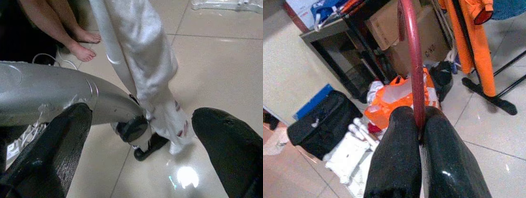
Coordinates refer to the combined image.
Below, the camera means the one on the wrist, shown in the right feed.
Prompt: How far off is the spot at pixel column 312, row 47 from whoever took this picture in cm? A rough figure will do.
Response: 133

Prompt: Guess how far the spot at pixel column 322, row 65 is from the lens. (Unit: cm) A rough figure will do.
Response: 143

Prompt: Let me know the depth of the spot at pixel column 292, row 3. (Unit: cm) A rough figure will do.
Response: 114

